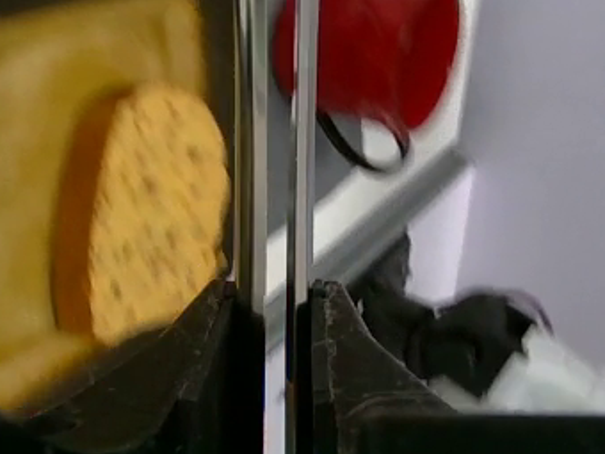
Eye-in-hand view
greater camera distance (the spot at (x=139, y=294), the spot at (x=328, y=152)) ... the spot at (x=328, y=152)
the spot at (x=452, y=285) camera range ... 0.923 metres
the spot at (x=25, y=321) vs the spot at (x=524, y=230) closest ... the spot at (x=25, y=321)
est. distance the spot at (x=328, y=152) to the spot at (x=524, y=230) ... 0.440 metres
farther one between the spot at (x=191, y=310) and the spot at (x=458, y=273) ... the spot at (x=458, y=273)
